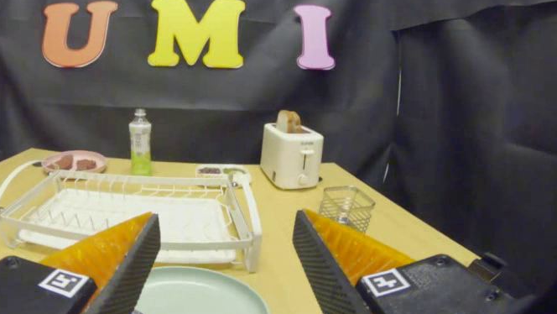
Determine the distance from the basket at (346, 206) to the white toaster at (292, 157).
27.1 cm
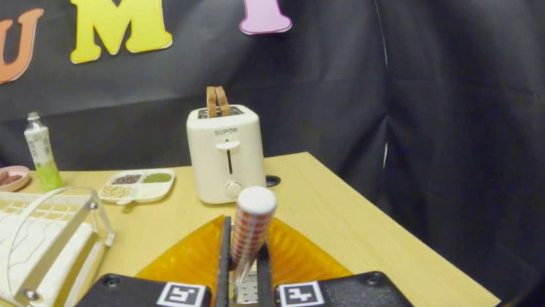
Determine the distance from the white divided tray at (137, 185) to pixel (108, 45).
49.0 cm
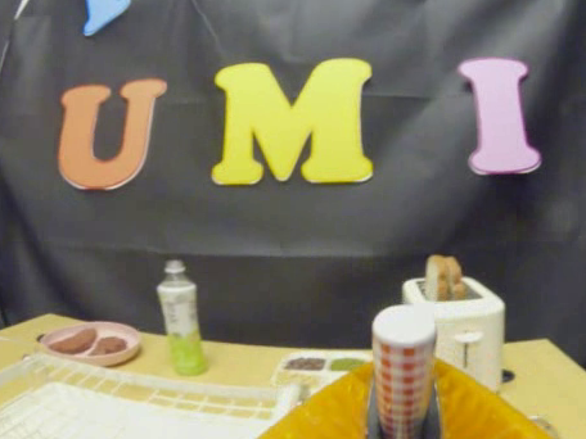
Determine the distance from the pink dish at (91, 343) to the toaster at (458, 325).
67.3 cm
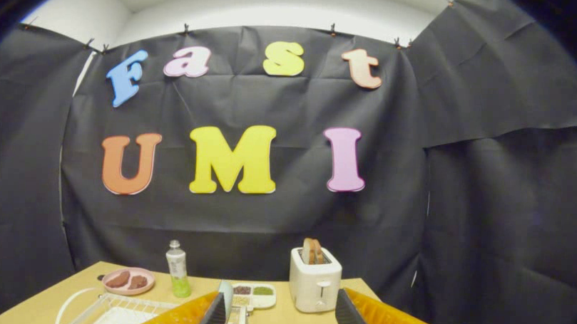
Determine the distance from pixel (344, 128) to pixel (380, 71).
45.3 cm
